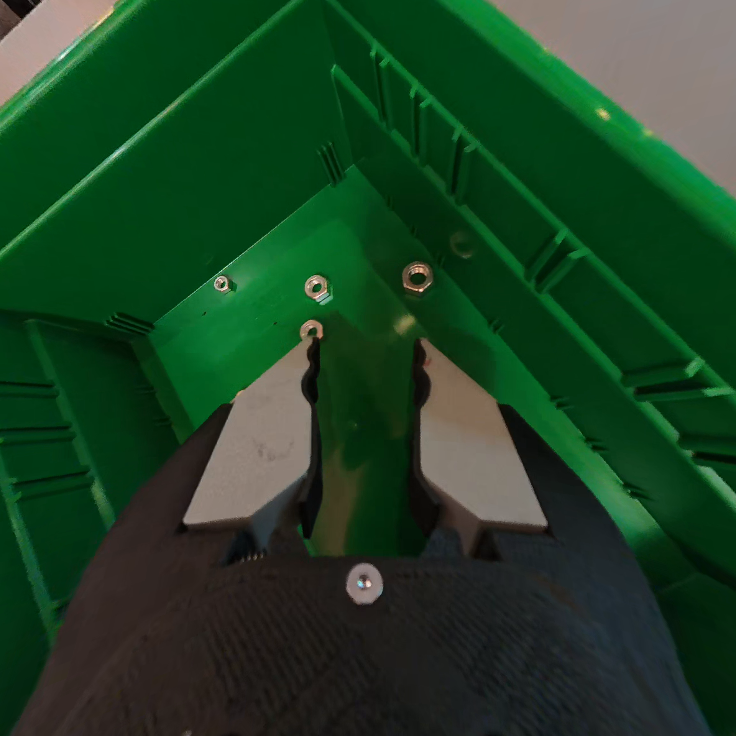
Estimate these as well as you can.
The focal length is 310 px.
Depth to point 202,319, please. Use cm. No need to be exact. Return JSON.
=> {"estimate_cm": 20}
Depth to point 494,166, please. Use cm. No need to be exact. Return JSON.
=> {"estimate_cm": 9}
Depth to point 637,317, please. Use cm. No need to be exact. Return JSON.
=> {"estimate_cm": 8}
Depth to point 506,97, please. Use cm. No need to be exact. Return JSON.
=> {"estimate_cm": 8}
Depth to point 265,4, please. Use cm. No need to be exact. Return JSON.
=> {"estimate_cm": 11}
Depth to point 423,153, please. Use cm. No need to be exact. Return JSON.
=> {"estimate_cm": 12}
